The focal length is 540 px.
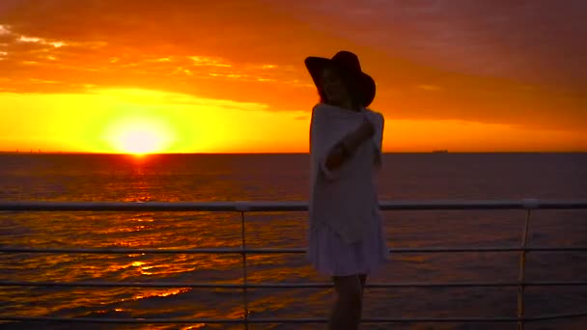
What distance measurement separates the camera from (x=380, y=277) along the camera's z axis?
15.3 meters

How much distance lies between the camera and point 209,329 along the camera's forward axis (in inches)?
396

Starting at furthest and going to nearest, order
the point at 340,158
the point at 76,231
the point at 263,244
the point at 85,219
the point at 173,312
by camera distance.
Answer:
1. the point at 85,219
2. the point at 76,231
3. the point at 263,244
4. the point at 173,312
5. the point at 340,158

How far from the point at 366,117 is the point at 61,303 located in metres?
11.8

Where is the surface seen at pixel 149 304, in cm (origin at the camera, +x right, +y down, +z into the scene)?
(-340, 329, 1266)

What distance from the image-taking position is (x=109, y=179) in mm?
79250

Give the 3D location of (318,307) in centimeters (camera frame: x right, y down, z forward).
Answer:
(54, 314, 1184)

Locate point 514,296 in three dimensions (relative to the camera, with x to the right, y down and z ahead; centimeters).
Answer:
(536, 320, 1305)

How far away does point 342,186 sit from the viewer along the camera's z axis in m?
2.38

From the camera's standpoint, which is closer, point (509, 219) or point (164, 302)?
point (164, 302)

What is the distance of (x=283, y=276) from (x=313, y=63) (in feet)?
44.1

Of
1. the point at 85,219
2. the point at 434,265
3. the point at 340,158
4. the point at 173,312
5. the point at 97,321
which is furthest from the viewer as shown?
the point at 85,219

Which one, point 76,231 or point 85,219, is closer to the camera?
point 76,231

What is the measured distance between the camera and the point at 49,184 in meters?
66.5

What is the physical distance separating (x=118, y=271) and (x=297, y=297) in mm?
7386

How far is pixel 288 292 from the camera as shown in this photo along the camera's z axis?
1308 cm

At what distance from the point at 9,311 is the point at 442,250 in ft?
36.7

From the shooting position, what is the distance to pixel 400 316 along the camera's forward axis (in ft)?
37.2

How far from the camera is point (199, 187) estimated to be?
61219mm

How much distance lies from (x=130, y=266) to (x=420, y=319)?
1621 cm

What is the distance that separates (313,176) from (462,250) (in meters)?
1.66

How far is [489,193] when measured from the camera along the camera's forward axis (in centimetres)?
5219

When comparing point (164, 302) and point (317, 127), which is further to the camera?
point (164, 302)
